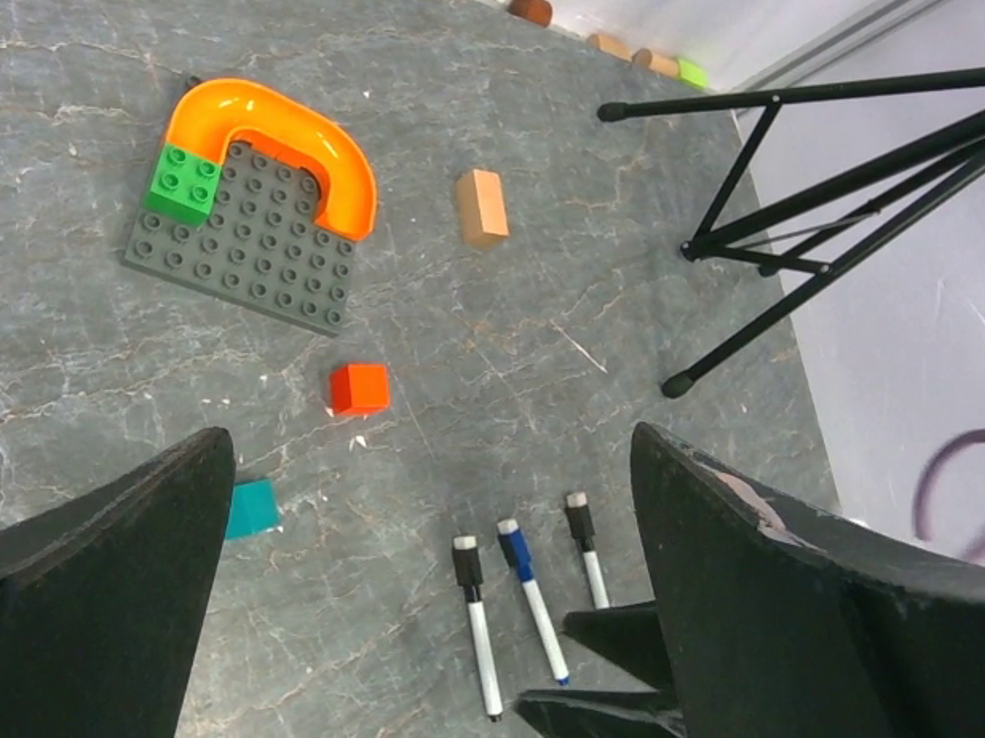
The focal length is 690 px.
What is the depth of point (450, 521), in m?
0.438
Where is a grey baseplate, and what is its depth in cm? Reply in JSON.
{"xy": [261, 259], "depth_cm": 39.4}
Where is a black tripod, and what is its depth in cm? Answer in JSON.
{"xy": [971, 146], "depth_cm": 49.3}
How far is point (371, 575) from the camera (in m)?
0.397
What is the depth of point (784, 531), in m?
0.088
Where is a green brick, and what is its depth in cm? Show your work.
Position in the image: (185, 179)
Endpoints: (172, 218), (195, 155)
Size in pixels = sqrt((195 - 172)^2 + (218 - 155)^2) = 67 px
Real size: about 3.6 cm
Depth = focal length * real size / size in pixels = 690 * 3.6 / 67 = 37.1 cm
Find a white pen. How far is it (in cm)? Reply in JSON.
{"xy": [463, 545], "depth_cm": 42.9}
